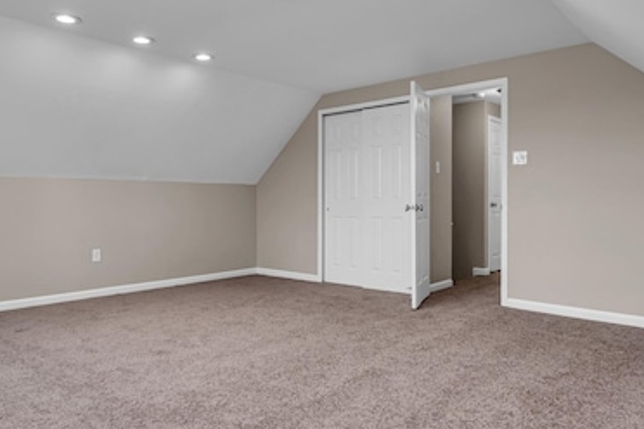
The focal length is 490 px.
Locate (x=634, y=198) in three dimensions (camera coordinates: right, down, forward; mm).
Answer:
(2396, -137, 3987)

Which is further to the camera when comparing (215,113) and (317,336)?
(215,113)

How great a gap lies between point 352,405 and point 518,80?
11.1 ft

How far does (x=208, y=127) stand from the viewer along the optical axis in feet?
17.5

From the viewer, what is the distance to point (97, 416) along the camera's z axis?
2246mm

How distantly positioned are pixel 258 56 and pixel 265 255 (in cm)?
300

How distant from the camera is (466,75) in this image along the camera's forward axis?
4844 mm

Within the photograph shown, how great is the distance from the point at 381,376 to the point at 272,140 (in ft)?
12.7

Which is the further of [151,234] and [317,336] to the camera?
[151,234]

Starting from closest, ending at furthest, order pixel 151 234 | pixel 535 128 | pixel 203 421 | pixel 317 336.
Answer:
1. pixel 203 421
2. pixel 317 336
3. pixel 535 128
4. pixel 151 234

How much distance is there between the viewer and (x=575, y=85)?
4230 mm

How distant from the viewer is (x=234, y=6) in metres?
3.18

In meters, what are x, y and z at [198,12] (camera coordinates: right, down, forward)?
(-0.86, -1.40, 3.29)

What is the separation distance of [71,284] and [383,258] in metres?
3.26

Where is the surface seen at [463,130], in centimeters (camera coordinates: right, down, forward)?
(187, -114, 672)

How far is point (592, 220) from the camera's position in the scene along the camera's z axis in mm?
4162

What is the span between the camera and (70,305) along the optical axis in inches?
180

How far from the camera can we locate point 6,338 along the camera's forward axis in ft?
11.3

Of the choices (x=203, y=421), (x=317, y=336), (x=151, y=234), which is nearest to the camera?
(x=203, y=421)

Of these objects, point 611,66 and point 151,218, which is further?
point 151,218

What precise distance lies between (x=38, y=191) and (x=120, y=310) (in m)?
1.43

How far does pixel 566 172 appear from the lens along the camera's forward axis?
4.28m

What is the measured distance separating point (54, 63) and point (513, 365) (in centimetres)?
397
